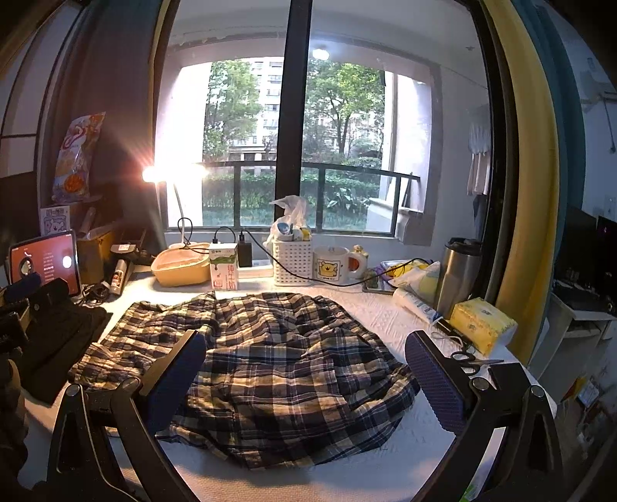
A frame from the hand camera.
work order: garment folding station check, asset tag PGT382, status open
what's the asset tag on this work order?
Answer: PGT382
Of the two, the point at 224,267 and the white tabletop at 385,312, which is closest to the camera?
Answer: The white tabletop is nearer the lens.
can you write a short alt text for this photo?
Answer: a dark plaid garment lies on a cluttered white table in front of a window, between two black grippers.
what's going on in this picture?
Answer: a two-armed gripper setup faces a plaid piece of clothing spread on a white-covered table by a window, with a lamp, a mug, a basket and other household items around it.
